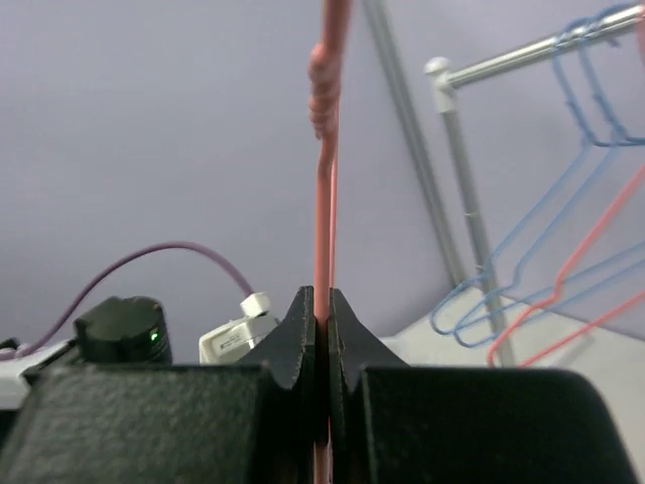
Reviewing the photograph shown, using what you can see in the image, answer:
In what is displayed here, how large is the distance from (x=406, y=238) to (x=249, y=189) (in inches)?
15.80

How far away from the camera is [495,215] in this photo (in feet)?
2.698

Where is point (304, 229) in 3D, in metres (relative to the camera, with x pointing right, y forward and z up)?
(-0.047, 0.851, 0.036)

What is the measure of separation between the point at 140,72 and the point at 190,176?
0.642ft

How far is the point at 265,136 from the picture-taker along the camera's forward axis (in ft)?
2.579

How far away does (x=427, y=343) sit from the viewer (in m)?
0.869

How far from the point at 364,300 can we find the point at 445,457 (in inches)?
36.39

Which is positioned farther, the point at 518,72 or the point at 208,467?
the point at 518,72

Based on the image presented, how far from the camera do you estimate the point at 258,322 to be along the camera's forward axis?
0.305 meters

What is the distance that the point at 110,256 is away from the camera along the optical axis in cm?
70.8

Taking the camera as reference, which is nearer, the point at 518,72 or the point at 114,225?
the point at 518,72

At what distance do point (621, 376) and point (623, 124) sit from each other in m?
0.382

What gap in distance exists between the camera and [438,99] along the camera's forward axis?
18.85 inches

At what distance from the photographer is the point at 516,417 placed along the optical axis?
1.21 inches

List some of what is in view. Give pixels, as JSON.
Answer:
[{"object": "pink wire hanger", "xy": [325, 182]}]

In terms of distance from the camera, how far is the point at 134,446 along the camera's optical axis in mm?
30

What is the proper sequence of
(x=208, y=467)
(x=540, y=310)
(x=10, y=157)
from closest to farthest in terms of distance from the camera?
1. (x=208, y=467)
2. (x=10, y=157)
3. (x=540, y=310)

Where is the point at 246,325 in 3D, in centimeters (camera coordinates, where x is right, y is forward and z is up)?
(-6.0, 29.5, -5.9)
